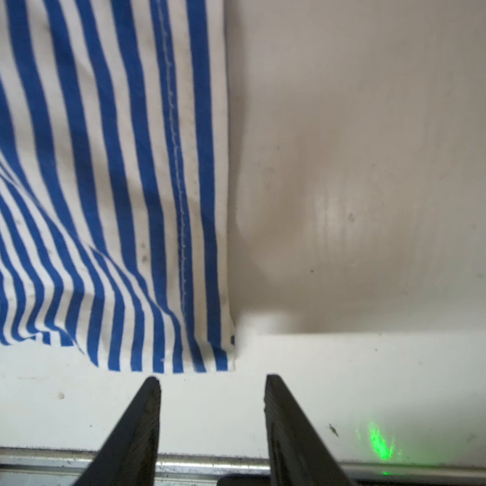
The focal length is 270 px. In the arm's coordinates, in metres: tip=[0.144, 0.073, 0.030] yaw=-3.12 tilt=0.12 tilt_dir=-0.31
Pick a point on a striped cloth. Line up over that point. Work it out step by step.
Striped cloth: at (20, 130)
Where the gripper would land: (213, 347)
Gap right in the picture ≈ -0.054 m
Gap up in the picture ≈ 0.078 m
Picture right, in the arm's axes = (cos(yaw), sin(yaw)) = (cos(-3.12), sin(-3.12)) = (-1.000, -0.022)
Picture up, in the arm's axes = (-sin(yaw), cos(yaw)) = (0.022, -1.000)
Move = gap right * picture right + gap up * picture up = -0.054 * (-1.000, -0.022) + 0.078 * (0.022, -1.000) = (0.056, -0.077) m
Goal = tip + move = (0.144, 0.073) + (0.056, -0.077) = (0.200, -0.004) m
Distance to move = sqrt(0.056^2 + (-0.077)^2) = 0.095 m
Lined up before the move (within 0.02 m)? 0.095 >= 0.02, so no
